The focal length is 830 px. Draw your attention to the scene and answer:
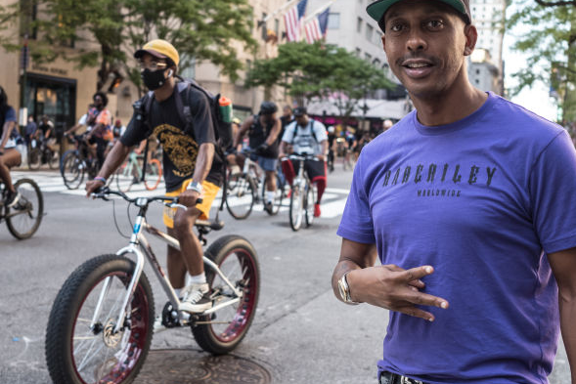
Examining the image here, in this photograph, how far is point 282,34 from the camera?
207 ft

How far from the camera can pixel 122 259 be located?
4.61 m

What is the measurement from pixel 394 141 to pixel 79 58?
126ft

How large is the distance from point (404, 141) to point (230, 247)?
374cm

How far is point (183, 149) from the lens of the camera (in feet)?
18.9

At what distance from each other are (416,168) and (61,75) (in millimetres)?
41120

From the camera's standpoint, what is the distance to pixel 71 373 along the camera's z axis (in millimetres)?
4220

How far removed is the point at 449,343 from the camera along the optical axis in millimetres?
1886

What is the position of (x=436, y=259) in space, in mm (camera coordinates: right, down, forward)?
(342, 155, 1890)

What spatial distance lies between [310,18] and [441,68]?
41.6 m

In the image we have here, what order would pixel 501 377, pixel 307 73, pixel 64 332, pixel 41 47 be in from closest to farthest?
pixel 501 377 < pixel 64 332 < pixel 41 47 < pixel 307 73

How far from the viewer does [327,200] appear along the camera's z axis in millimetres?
19289

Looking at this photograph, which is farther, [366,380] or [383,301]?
[366,380]

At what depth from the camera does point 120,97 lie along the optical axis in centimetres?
4853

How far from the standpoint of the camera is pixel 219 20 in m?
38.6

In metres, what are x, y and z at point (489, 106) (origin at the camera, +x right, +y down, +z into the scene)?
(0.48, -0.20, 1.97)

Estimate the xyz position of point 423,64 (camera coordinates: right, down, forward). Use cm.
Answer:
(33, -31, 198)

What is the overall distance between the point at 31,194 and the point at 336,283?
9.55m

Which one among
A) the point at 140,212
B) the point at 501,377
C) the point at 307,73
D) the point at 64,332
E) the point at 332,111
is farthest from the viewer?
the point at 332,111

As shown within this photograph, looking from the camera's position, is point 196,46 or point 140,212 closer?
point 140,212

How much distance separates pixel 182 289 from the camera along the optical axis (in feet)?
18.5

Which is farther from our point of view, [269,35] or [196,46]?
[269,35]

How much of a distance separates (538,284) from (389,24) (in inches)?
28.5
